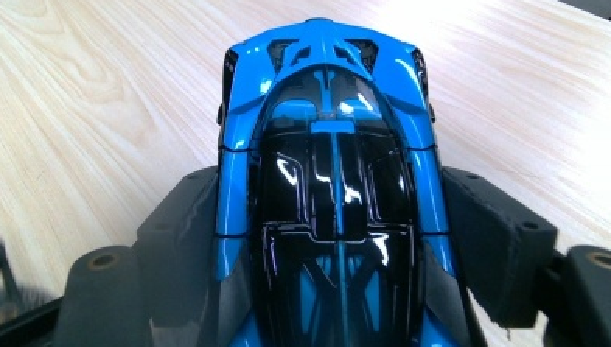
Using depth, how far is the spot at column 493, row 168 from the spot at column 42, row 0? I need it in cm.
45.6 centimetres
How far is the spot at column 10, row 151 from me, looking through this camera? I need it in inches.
9.7 inches
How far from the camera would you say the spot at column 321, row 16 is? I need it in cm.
31.0 centimetres
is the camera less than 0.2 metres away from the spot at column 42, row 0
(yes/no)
No
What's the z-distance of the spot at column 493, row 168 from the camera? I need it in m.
0.224 metres
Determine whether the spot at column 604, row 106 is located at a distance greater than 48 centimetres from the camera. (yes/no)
No
